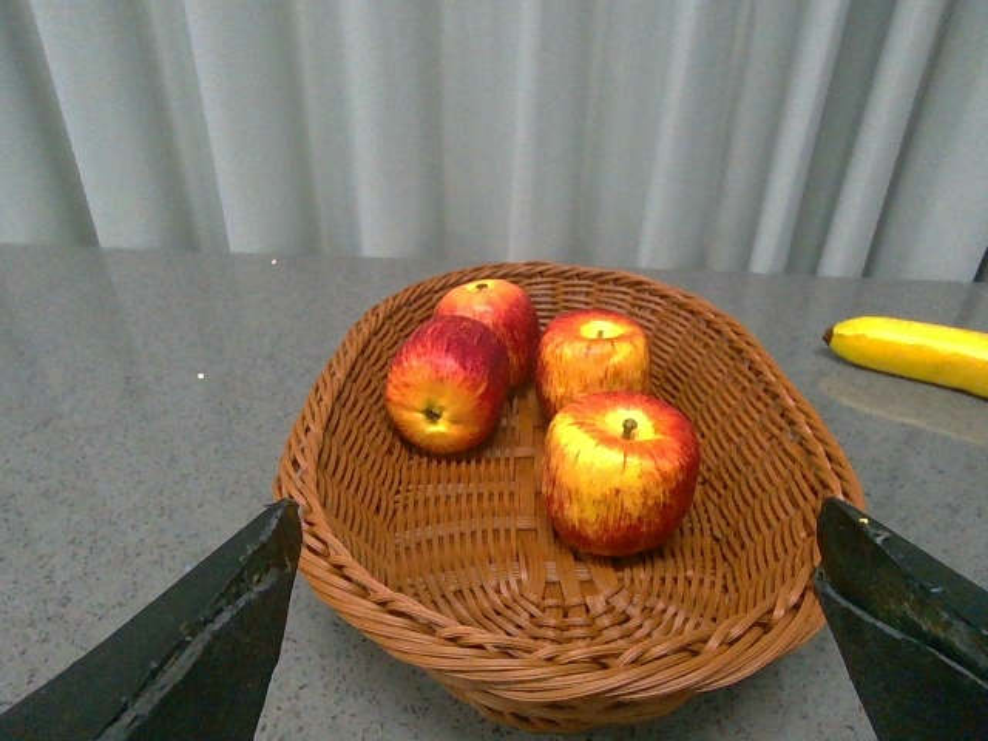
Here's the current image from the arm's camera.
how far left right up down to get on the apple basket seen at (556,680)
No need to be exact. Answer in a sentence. The offset is 1 centimeter right and 8 centimeters down.
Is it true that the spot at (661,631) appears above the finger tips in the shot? No.
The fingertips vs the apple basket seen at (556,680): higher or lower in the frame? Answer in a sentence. The fingertips are higher in the frame.
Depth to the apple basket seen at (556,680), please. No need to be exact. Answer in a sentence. I'd estimate 17 centimeters.
